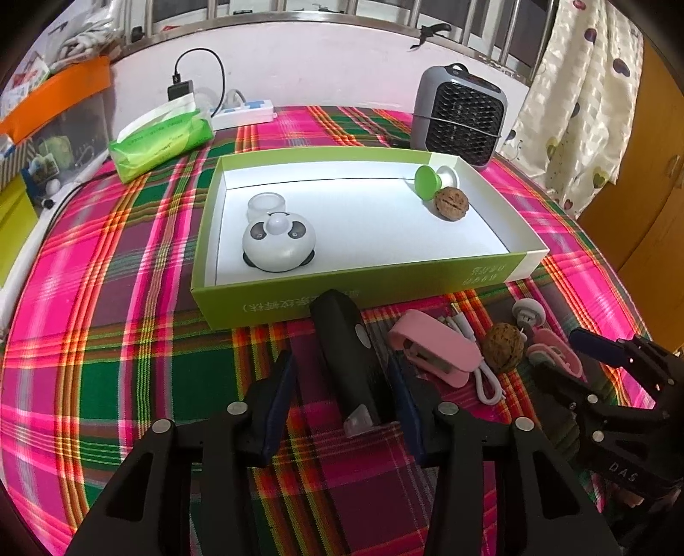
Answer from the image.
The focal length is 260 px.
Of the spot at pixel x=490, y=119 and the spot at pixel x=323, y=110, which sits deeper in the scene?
The spot at pixel x=323, y=110 is more distant.
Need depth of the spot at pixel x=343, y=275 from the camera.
Around 11.9 cm.
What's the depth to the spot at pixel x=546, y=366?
The camera is 12.7 cm from the spot at pixel x=546, y=366.
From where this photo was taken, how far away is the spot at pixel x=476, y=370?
It's 12.7 cm away.
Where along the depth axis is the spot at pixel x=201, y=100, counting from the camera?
Somewhere near 37.6 cm.
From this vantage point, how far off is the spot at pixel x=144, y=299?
It's 13.6 cm away.
